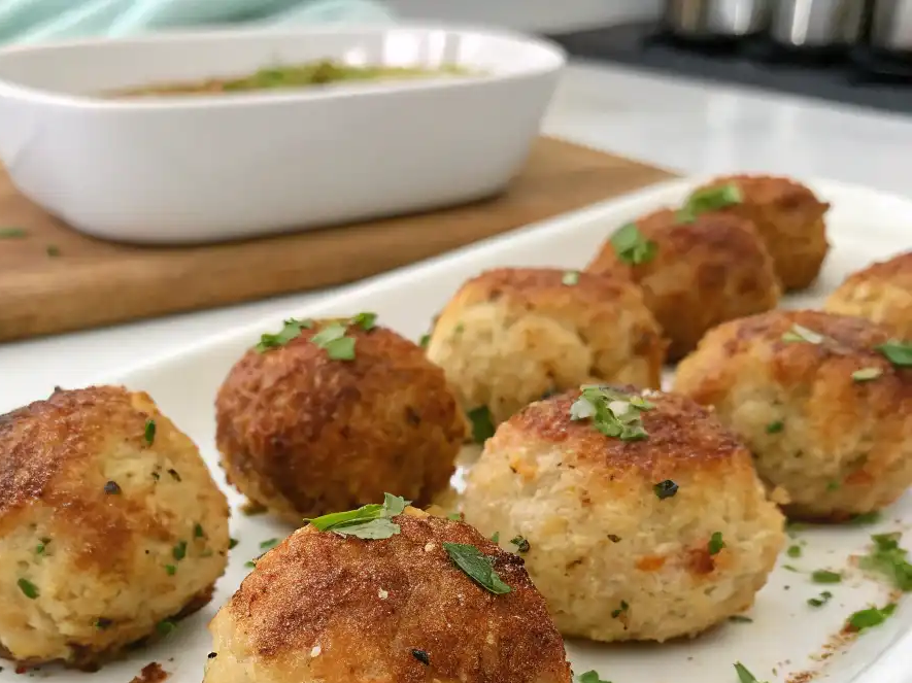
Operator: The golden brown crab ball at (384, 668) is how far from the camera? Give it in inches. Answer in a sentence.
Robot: From the lens, the golden brown crab ball at (384, 668) is about 9.8 in away.
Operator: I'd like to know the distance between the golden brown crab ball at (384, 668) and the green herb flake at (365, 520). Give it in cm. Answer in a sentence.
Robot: The distance of the golden brown crab ball at (384, 668) from the green herb flake at (365, 520) is about 3.0 cm.
